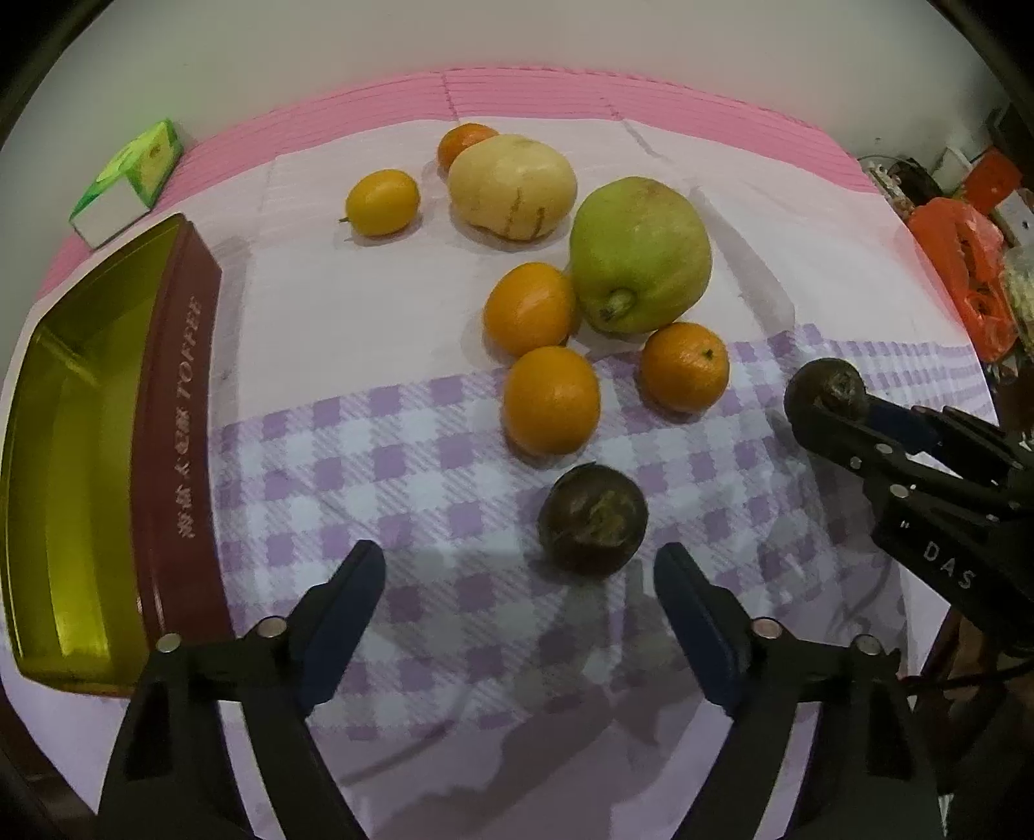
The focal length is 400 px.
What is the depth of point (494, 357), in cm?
16.2
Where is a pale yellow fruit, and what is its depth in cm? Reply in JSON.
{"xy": [511, 185], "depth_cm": 15.3}
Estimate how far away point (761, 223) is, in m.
0.221
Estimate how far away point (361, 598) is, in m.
0.092
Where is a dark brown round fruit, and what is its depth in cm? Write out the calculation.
Pixel: (594, 514)
Edges: (568, 570), (618, 471)
Size in pixels = √((618 - 568)² + (570 - 471)²) = 111 px
Physical size ≈ 3.6 cm
Depth = focal length · physical size / size in pixels = 400 · 3.6 / 111 = 13.0 cm
